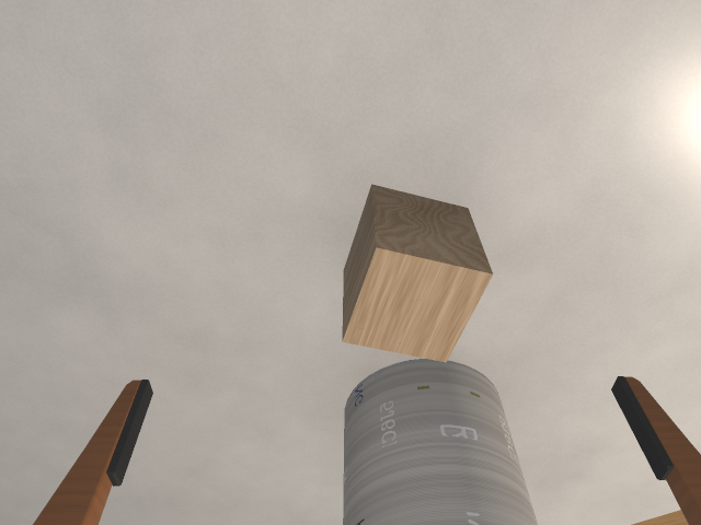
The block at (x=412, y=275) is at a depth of 13.9 cm.
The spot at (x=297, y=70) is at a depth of 14.4 cm.
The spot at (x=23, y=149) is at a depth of 15.7 cm.
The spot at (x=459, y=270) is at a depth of 13.8 cm.
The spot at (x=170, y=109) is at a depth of 15.0 cm.
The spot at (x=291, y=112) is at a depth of 15.0 cm.
